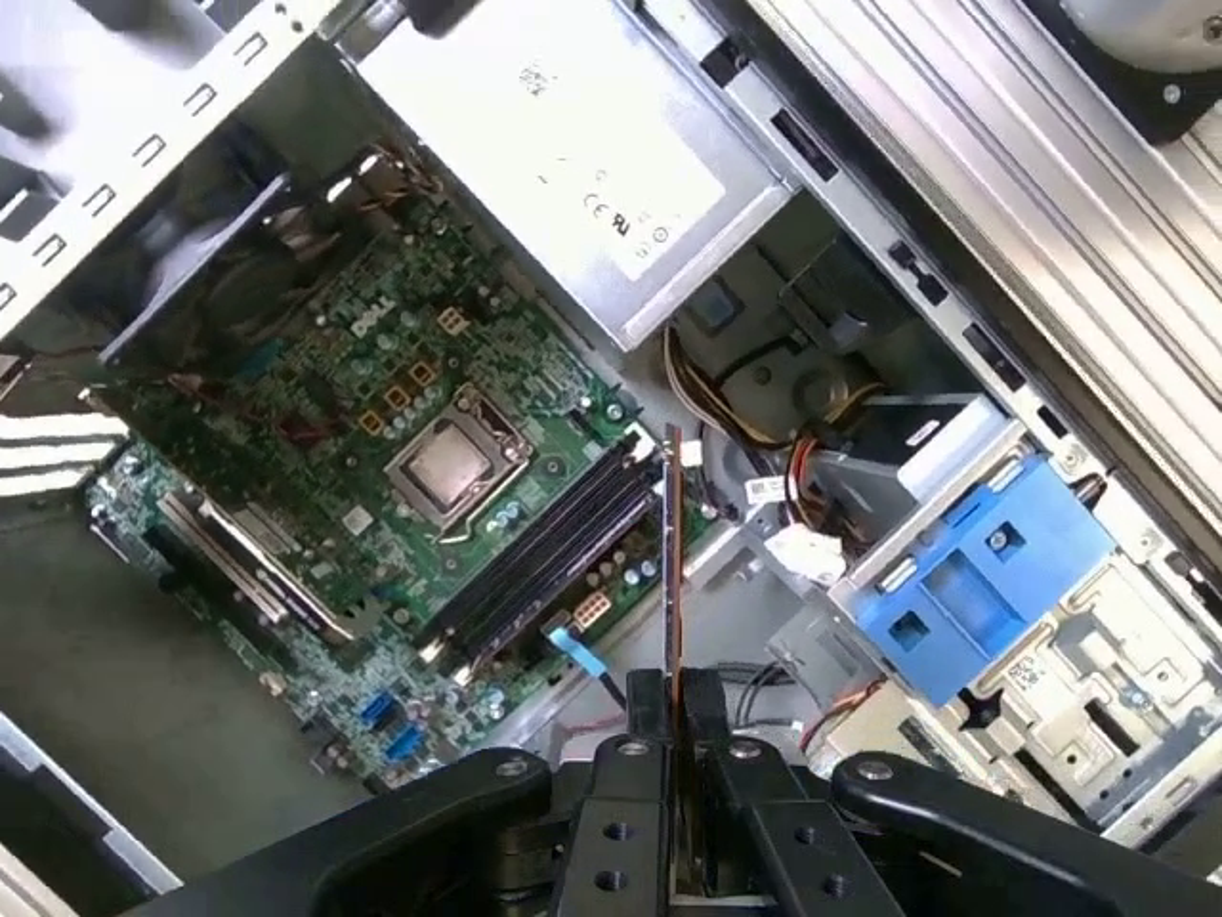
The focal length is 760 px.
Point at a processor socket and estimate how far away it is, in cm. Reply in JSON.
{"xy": [468, 453], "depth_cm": 39.3}
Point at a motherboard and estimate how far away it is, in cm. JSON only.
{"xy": [409, 488], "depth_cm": 39.3}
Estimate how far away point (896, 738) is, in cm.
26.1
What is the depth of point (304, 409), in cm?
39.5
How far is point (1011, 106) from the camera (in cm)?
40.1
